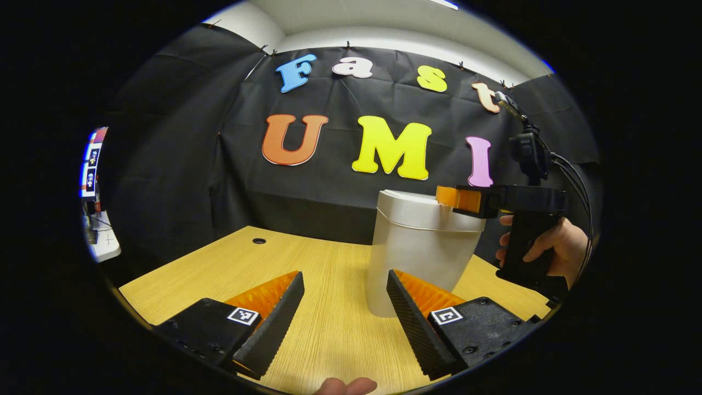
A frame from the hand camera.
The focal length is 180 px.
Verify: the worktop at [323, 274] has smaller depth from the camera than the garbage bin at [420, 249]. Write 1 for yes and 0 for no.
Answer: 0
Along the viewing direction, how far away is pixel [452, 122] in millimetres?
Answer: 645 mm.
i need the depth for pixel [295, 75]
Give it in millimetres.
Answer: 624 mm.
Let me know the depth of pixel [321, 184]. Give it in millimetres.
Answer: 668 mm.
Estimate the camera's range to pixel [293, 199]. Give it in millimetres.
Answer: 665 mm.
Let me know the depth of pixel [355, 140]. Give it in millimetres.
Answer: 653 mm.
